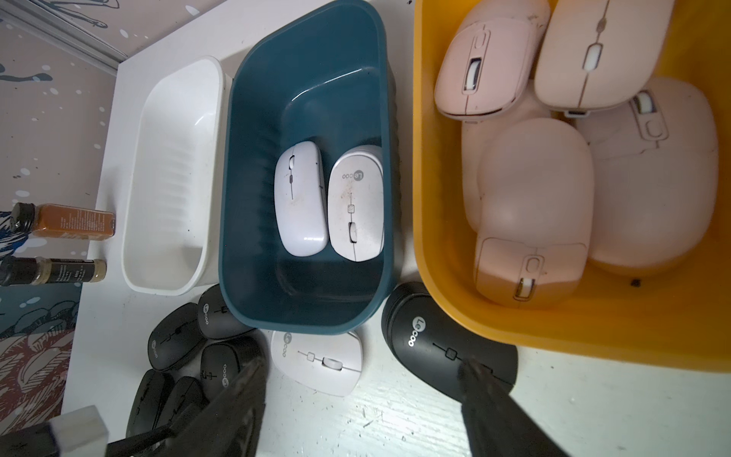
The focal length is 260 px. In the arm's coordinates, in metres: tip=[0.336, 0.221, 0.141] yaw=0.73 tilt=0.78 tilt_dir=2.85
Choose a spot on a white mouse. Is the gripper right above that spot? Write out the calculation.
White mouse: pixel (317, 361)
Spot straight below the gripper: (428, 327)
Error right in the image ≈ -0.095 m
Error up in the image ≈ -0.034 m
Image right, in the arm's axes = (cos(yaw), sin(yaw)) = (cos(0.73), sin(0.73)) = (0.745, 0.667)
Image up, in the arm's axes = (-sin(yaw), cos(yaw)) = (-0.667, 0.745)
Move = error right × image right + error up × image up = -0.095 × (0.745, 0.667) + (-0.034) × (-0.667, 0.745) = (-0.048, -0.089) m
Goal = tip + move = (0.336, 0.221) + (-0.048, -0.089) = (0.288, 0.132) m
Length of the move = √((-0.048)² + (-0.089)²) = 0.101 m
Lined up (within 0.02 m)? 0.101 ≥ 0.02, so no
